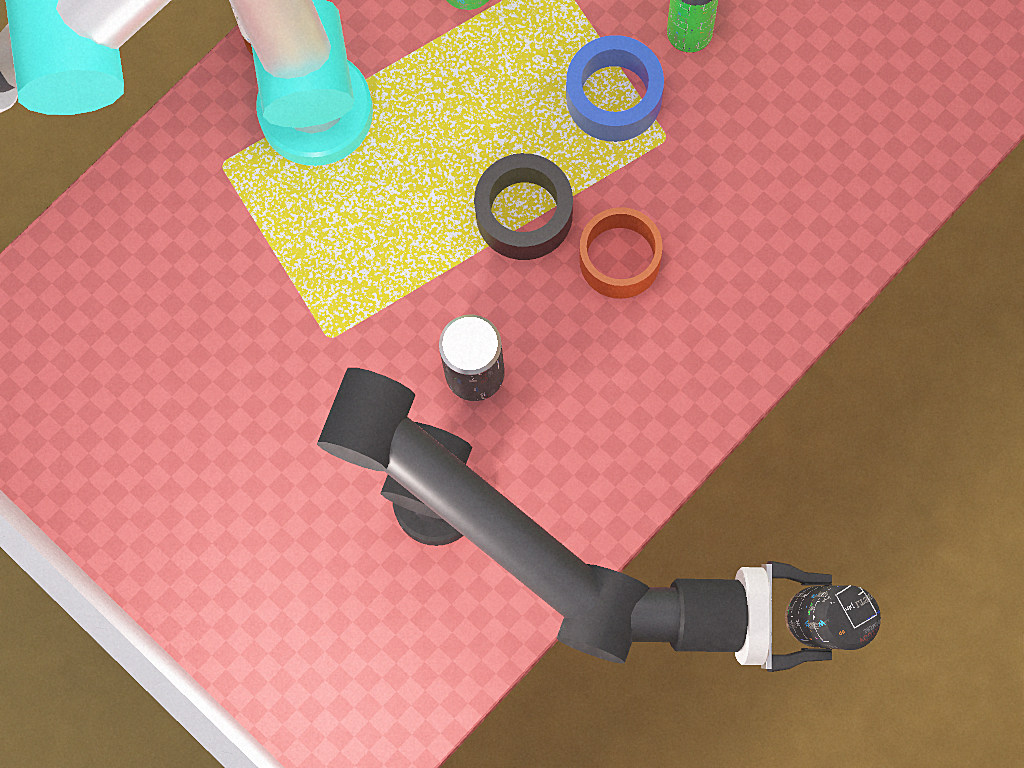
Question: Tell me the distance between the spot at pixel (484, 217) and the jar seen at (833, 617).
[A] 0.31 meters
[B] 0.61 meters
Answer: [B]

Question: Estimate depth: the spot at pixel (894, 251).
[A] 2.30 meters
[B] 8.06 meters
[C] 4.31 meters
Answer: [A]

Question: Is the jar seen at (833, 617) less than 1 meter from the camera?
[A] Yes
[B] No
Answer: [B]

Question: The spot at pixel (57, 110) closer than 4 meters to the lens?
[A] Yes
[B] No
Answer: [A]

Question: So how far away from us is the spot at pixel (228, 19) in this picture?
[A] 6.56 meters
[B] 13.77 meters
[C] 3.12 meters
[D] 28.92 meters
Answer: [C]

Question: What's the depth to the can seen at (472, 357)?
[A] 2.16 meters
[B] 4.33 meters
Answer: [A]

